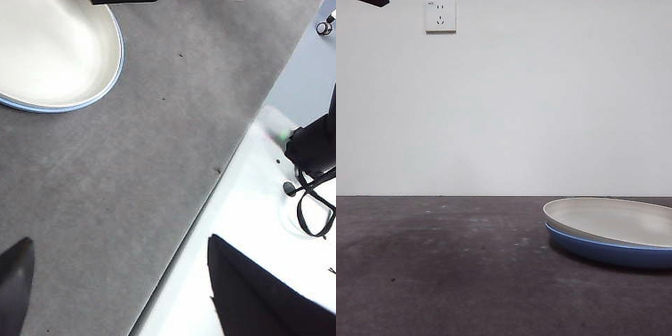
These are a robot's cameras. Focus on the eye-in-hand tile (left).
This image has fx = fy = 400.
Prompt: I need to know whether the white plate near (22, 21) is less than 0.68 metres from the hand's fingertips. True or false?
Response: true

